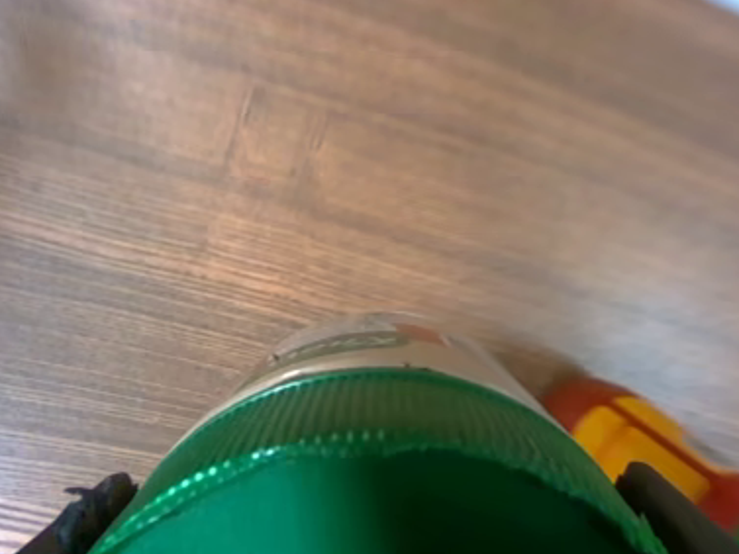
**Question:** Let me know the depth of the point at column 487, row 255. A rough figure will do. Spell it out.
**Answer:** thirty-three centimetres

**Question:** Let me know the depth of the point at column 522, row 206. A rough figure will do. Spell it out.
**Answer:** thirty-three centimetres

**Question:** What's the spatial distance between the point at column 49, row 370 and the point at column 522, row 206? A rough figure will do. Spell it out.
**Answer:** twenty-four centimetres

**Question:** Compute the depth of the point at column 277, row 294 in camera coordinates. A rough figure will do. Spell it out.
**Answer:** thirty-one centimetres

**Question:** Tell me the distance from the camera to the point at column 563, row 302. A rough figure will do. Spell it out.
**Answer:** thirty-four centimetres

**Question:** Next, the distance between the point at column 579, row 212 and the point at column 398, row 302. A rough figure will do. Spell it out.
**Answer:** eleven centimetres

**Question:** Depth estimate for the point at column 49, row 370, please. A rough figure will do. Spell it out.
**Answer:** thirty centimetres

